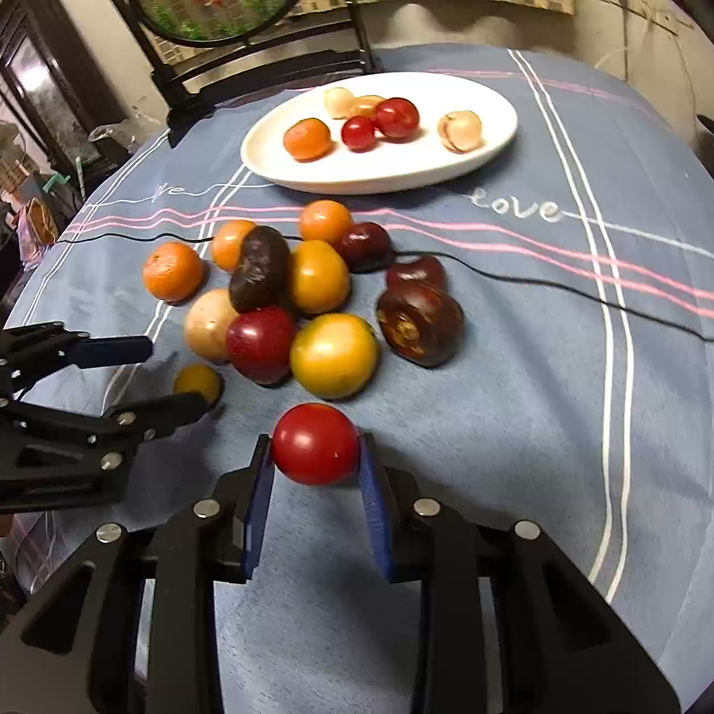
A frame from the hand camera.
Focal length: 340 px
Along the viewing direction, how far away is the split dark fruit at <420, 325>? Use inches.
~5.6 in
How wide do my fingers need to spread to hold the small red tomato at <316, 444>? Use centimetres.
~3.1 cm
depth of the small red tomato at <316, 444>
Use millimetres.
~109 mm
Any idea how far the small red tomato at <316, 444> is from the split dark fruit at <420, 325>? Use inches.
~2.8 in
